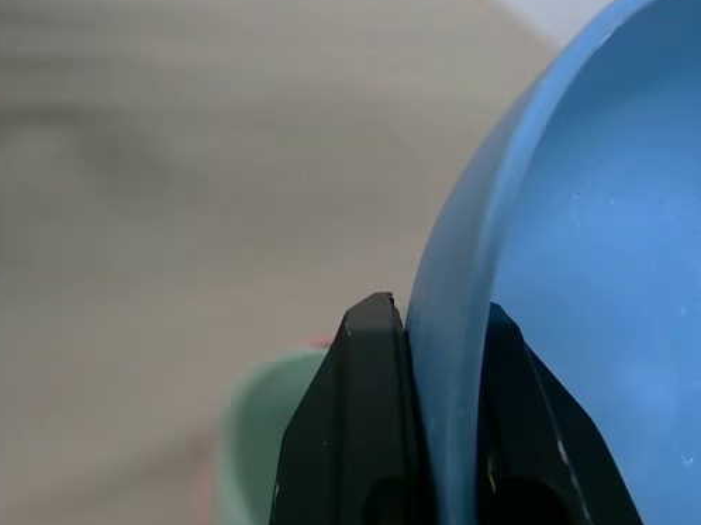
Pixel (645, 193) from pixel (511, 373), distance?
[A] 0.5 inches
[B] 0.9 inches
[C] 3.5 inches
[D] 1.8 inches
C
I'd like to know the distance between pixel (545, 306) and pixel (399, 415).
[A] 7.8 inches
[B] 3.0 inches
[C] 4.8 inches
B
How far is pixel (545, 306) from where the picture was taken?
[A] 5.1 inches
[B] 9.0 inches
A
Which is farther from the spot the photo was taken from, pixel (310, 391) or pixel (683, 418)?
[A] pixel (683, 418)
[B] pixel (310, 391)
A
